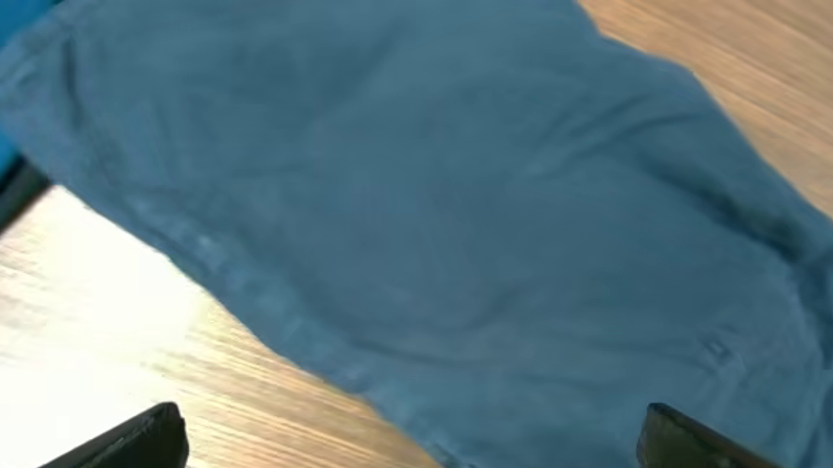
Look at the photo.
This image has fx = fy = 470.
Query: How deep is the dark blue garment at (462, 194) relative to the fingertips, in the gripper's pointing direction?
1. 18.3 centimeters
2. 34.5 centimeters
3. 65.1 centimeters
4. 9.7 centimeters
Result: 1. 18.3 centimeters
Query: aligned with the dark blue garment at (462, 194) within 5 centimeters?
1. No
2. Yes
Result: 2. Yes
